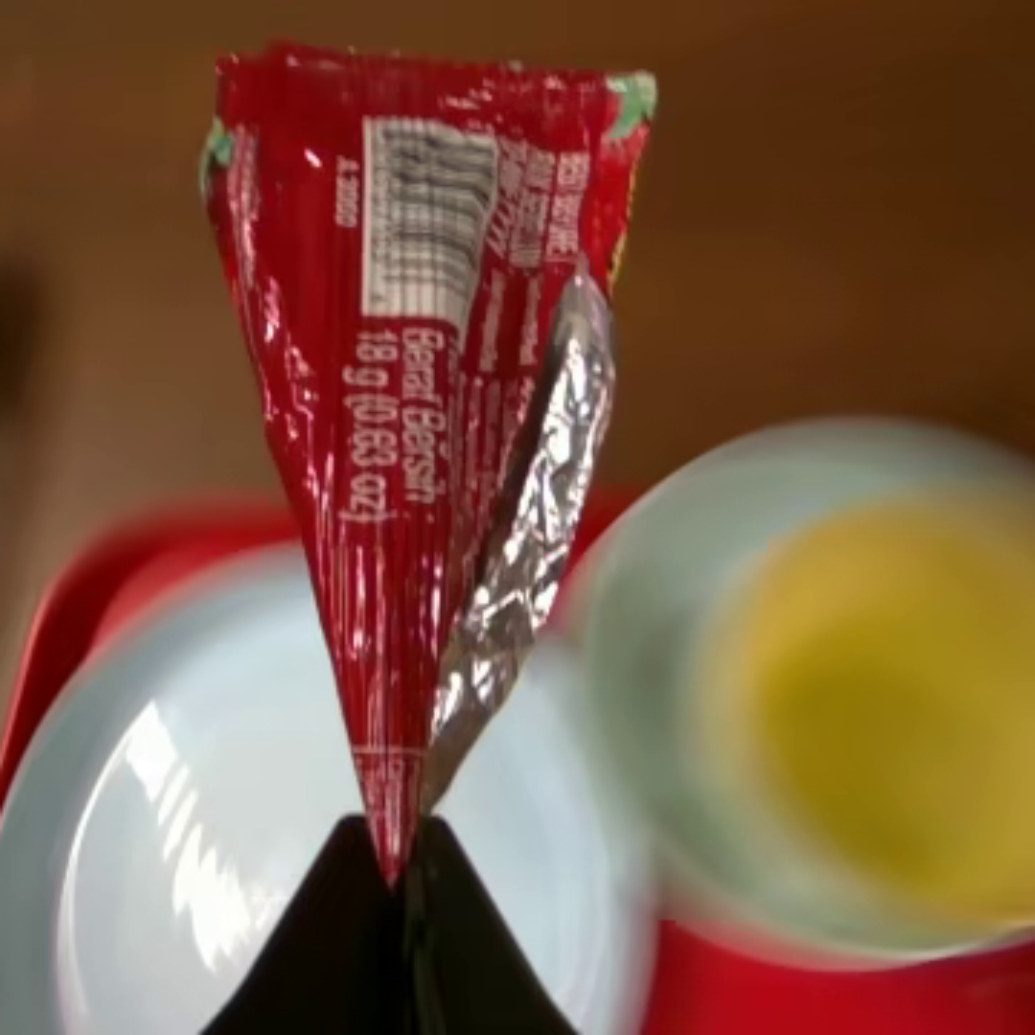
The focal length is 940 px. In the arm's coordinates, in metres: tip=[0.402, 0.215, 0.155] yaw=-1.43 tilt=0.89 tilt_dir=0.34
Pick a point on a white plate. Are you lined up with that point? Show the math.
White plate: at (179, 803)
Going straight down, the gripper lands at: (547, 911)
Offset right in the image ≈ -0.107 m
Offset up in the image ≈ 0.030 m
Image right, in the arm's axes = (cos(yaw), sin(yaw)) = (cos(-1.43), sin(-1.43)) = (0.140, -0.990)
Image up, in the arm's axes = (-sin(yaw), cos(yaw)) = (0.990, 0.140)
Move = offset right × image right + offset up × image up = -0.107 × (0.140, -0.990) + 0.030 × (0.990, 0.140) = (0.015, 0.110) m
Goal = tip + move = (0.402, 0.215) + (0.015, 0.110) = (0.417, 0.325) m
Distance to move = √(0.015² + 0.110²) = 0.111 m
Lined up (within 0.02 m)? 0.111 ≥ 0.02, so no
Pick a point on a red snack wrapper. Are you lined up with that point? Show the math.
Red snack wrapper: at (415, 182)
Going straight down, the gripper lands at: (547, 911)
Offset right in the image ≈ 0.009 m, ignoring height (the point only appears left of the landing spot because of the viewpoint)
Offset up in the image ≈ 0.063 m
Image right, in the arm's axes = (cos(yaw), sin(yaw)) = (cos(-1.43), sin(-1.43)) = (0.140, -0.990)
Image up, in the arm's axes = (-sin(yaw), cos(yaw)) = (0.990, 0.140)
Move = offset right × image right + offset up × image up = 0.009 × (0.140, -0.990) + 0.063 × (0.990, 0.140) = (0.064, 0.000) m
Goal = tip + move = (0.402, 0.215) + (0.064, 0.000) = (0.466, 0.215) m
Distance to move = √(0.064² + 0.000²) = 0.064 m
Lined up (within 0.02 m)? 0.064 ≥ 0.02, so no
